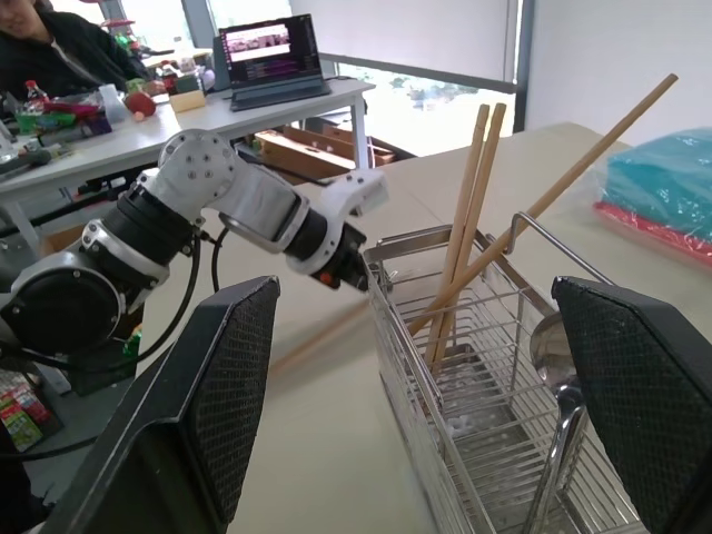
Give me the range from the camera to the spot at x=561, y=501. Give it in centimetres. -> 27.2
How much further away from here is the person at x=56, y=51 than the spot at x=193, y=159? Give it in centimetres. -> 106.6
Nearer to camera: the spot at x=254, y=230, or the spot at x=244, y=408? -> spot at x=244, y=408
